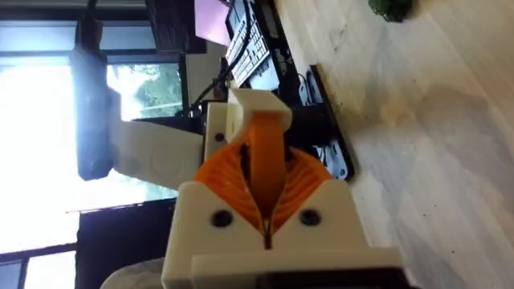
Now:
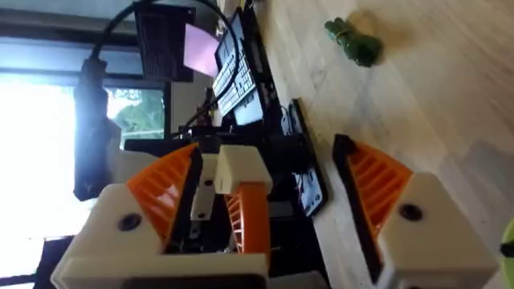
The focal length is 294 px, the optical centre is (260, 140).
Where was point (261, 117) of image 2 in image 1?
[277, 86]
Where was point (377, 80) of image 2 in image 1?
[410, 37]
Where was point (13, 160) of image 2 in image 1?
[43, 141]
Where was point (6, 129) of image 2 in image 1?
[33, 113]
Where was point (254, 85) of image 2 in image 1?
[268, 52]
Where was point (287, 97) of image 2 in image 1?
[305, 63]
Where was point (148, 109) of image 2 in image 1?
[167, 83]
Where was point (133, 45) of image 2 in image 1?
[145, 19]
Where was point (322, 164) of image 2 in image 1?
[346, 136]
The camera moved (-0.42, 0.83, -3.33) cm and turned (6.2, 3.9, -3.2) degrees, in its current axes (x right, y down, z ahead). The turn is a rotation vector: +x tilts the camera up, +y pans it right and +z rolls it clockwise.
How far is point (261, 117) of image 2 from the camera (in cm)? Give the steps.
In image 1: (277, 86)
Lens distortion: small
With the camera's turn undone = (277, 86) rotated by (-6.2, -3.9, 3.2) degrees = (259, 119)
Shift in x = 259 − 261 = -2 px, too small to triangulate
Estimated depth ≈ 76.6 cm
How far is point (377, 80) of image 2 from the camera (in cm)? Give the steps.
In image 1: (410, 37)
Lens distortion: small
With the camera's turn undone = (410, 37) rotated by (-6.2, -3.9, 3.2) degrees = (386, 82)
Shift in x = 386 − 377 = 9 px, too small to triangulate
Estimated depth ≈ 33.4 cm
